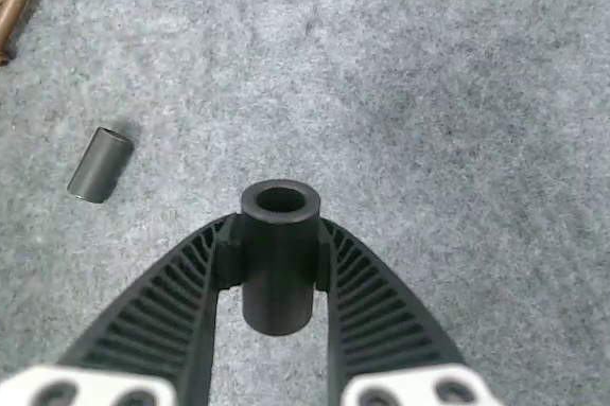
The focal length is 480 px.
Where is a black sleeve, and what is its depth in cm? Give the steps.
Pixel: (277, 270)
Endpoints: (268, 334), (281, 181)
Span in pixels = √((281 - 268)² + (334 - 181)²) = 154 px
Real span ≈ 4.2 cm
Depth = focal length × real span / span in pixels = 480 × 4.2 / 154 = 13.1 cm
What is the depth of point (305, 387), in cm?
20.6
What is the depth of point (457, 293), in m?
0.197
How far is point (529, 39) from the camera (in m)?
0.202
